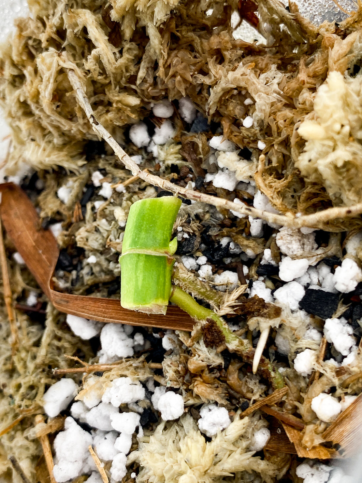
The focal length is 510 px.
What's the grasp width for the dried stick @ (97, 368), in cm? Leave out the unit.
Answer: 0.2
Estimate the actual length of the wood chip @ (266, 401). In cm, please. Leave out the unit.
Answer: 1.1
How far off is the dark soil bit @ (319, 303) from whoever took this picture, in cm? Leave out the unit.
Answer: 10.2
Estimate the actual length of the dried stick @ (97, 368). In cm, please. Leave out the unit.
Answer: 2.5
